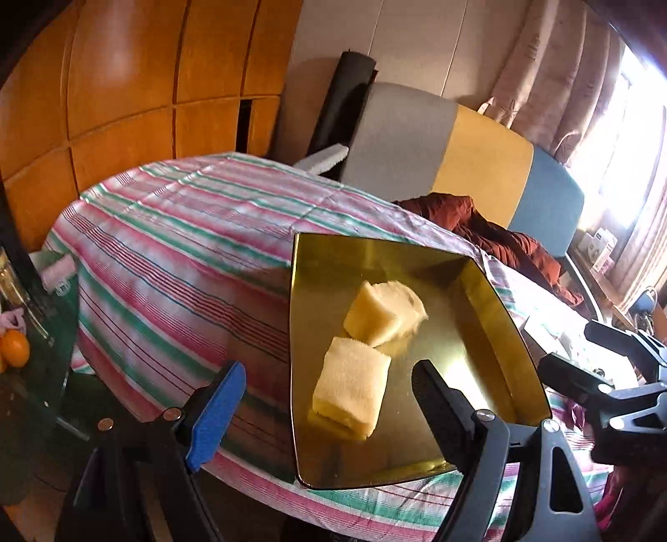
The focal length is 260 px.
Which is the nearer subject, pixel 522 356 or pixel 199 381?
pixel 199 381

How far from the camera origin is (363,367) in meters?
0.207

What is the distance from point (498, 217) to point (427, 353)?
0.934 meters

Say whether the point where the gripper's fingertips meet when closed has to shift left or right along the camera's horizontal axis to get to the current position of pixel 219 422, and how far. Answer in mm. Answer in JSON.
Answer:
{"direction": "left", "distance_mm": 40}

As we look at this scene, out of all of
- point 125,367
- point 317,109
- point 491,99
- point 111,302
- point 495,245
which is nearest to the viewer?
point 125,367

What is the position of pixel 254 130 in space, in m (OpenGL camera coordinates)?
(-0.346, 0.759, -1.008)

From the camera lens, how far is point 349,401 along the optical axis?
0.600 feet

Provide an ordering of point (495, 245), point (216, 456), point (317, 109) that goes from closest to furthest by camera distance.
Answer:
1. point (216, 456)
2. point (495, 245)
3. point (317, 109)

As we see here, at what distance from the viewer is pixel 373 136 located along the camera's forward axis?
35.79 inches

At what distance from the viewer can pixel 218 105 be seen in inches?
29.32

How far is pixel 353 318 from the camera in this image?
271 millimetres

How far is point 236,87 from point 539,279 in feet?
4.219

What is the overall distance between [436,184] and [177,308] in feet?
3.316

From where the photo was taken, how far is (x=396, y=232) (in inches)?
18.10

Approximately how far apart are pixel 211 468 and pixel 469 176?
114.0 cm

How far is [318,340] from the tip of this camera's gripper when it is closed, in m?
0.136

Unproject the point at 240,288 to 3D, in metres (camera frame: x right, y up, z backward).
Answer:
(-0.105, 0.003, -0.297)

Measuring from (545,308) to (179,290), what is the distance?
67.8 centimetres

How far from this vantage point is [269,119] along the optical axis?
3.550ft

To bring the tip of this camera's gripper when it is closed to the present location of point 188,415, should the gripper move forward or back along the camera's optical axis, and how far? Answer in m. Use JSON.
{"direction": "back", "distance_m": 0.061}

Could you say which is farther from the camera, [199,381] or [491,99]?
[491,99]

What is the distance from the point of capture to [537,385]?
207mm

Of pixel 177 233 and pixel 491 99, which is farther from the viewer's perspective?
pixel 491 99

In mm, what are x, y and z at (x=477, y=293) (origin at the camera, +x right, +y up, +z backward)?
(221, -3, -335)

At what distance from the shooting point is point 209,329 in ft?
0.810

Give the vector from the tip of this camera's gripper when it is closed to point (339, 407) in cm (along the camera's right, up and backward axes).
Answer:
(0.9, -5.2, -4.8)

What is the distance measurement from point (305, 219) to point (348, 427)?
0.340 meters
